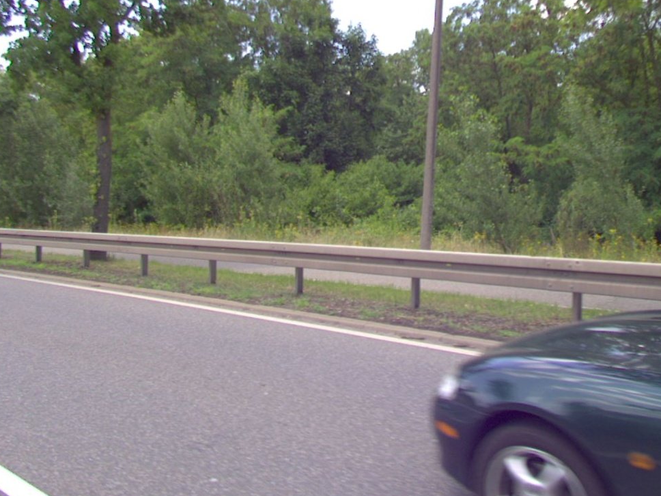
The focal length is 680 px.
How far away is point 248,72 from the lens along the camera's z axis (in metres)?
30.1

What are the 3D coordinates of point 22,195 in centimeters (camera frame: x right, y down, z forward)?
(-1255, -217, 2919)

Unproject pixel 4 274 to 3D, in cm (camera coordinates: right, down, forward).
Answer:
(-610, 45, 1361)

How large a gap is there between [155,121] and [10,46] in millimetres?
16093

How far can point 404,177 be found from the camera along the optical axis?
2712 centimetres

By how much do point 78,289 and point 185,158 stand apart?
15.8m

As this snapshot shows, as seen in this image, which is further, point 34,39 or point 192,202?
point 192,202

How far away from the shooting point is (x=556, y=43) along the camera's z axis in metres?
20.0

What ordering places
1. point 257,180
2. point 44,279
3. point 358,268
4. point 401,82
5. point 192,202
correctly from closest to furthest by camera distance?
point 358,268 < point 44,279 < point 257,180 < point 192,202 < point 401,82

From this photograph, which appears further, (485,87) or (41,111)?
(41,111)

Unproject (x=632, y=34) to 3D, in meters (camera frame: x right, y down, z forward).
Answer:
(7.97, -5.45, 16.93)

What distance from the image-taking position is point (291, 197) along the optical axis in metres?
25.2

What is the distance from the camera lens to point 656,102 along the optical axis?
788 inches

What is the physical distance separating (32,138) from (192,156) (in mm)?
8206

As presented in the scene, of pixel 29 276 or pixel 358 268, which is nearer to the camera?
pixel 358 268

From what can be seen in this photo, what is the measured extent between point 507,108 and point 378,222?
580 centimetres

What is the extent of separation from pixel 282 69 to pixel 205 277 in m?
20.2

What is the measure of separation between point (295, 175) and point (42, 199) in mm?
12199

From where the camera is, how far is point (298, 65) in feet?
100

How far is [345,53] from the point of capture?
105 ft

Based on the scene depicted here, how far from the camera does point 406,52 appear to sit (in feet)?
160

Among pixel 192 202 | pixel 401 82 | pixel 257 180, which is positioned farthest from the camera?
pixel 401 82

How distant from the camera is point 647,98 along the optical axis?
20.4 m
